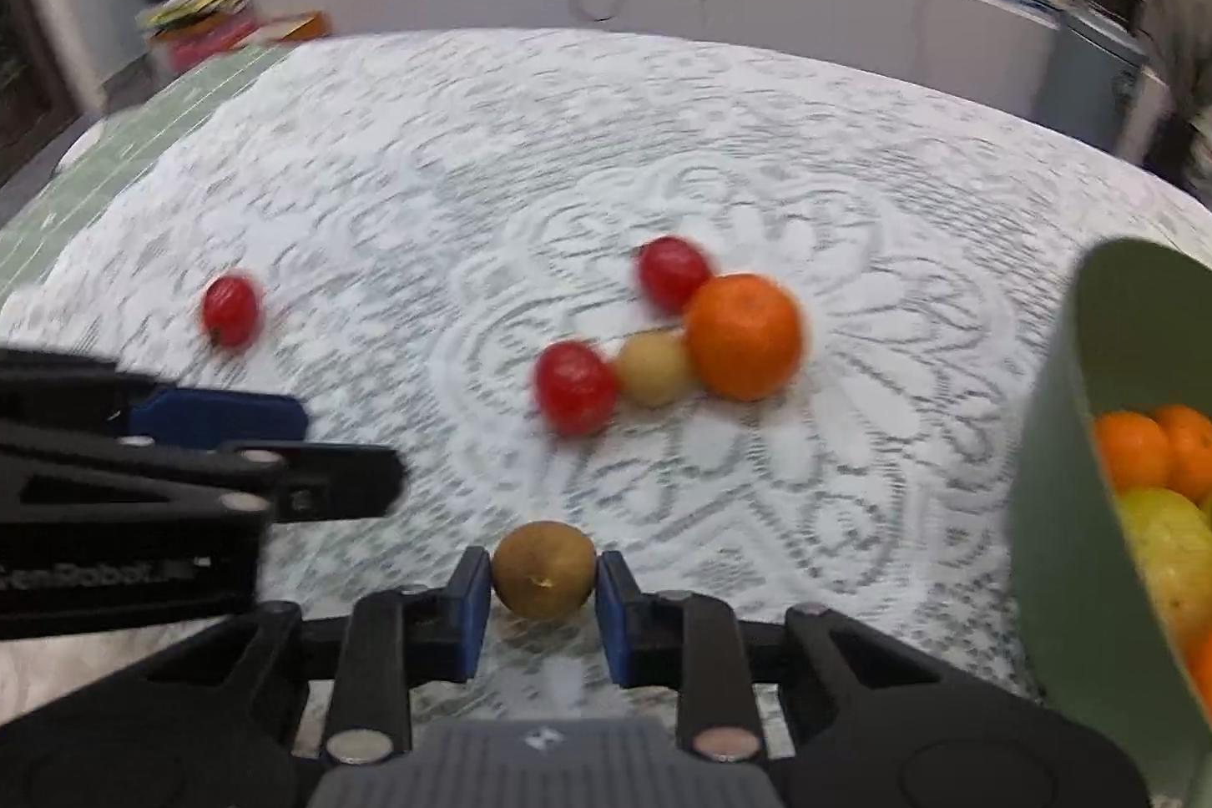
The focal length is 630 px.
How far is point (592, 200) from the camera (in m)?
0.30
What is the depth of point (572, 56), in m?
0.42
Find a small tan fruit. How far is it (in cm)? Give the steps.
Pixel: (653, 370)
Edge pixels: (641, 333), (665, 405)
Size in the image = √((665 - 641)² + (405 - 333)²) = 76 px
Physical size ≈ 2.5 cm
Distance from the camera = focal length · physical size / size in the image = 630 · 2.5 / 76 = 20.7 cm
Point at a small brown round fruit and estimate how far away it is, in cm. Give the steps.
Pixel: (542, 565)
Edge pixels: (543, 521), (543, 620)
Size in the image = 620 - 521 = 99 px
Physical size ≈ 2.3 cm
Distance from the camera = focal length · physical size / size in the image = 630 · 2.3 / 99 = 14.6 cm
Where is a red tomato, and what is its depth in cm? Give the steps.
Pixel: (575, 385)
Edge pixels: (576, 341), (576, 435)
Size in the image = 435 - 341 = 94 px
Physical size ≈ 3.0 cm
Distance from the camera = focal length · physical size / size in the image = 630 · 3.0 / 94 = 20.1 cm
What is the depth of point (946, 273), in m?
0.25
